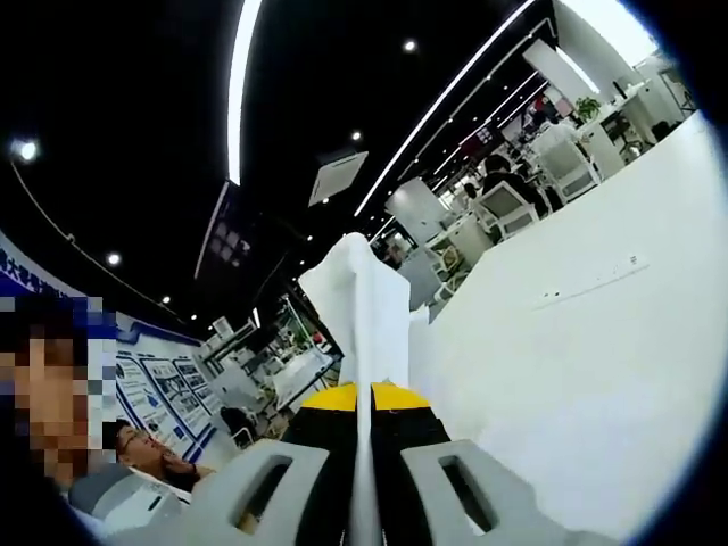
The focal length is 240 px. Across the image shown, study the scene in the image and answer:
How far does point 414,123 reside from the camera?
3566 millimetres

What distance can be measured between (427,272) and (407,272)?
0.211 meters

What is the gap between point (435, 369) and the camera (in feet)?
1.772

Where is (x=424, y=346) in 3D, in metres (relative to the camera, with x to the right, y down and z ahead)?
(0.187, 0.218, 0.707)

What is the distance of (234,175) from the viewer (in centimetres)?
185.2

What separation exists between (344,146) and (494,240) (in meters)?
2.801

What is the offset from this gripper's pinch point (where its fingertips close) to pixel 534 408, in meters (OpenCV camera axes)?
(0.218, 0.125, 0.099)

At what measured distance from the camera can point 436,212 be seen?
5.174 m

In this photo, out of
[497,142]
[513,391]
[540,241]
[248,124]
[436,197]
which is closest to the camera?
[513,391]

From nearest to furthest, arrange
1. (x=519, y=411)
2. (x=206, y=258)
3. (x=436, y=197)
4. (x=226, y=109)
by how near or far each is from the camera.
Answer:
(x=519, y=411)
(x=206, y=258)
(x=226, y=109)
(x=436, y=197)

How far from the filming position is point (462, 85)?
3.337 m

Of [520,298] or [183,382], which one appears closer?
[520,298]

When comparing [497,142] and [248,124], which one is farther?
[497,142]

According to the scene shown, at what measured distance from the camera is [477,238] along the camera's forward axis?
10.974 feet

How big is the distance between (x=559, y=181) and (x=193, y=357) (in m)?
6.131

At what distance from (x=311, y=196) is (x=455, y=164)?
11.878 ft

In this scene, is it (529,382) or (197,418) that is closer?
(529,382)

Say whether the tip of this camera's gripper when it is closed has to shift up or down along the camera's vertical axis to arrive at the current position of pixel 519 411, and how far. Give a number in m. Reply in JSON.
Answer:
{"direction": "down", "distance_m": 0.134}

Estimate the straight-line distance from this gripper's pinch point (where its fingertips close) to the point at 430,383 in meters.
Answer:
0.439

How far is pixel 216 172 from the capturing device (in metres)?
2.043

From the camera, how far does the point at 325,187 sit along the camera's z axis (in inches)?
133.83

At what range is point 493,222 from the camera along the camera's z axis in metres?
3.132

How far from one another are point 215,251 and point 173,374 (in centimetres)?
285.1

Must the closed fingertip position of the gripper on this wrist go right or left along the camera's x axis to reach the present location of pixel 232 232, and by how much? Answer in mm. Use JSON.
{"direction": "left", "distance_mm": 499}

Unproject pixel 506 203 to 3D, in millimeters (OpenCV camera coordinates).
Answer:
(1245, -642, 1764)

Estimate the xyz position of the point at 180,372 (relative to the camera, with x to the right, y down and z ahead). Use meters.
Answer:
(-2.733, 1.428, 2.554)

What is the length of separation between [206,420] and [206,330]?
2948 millimetres
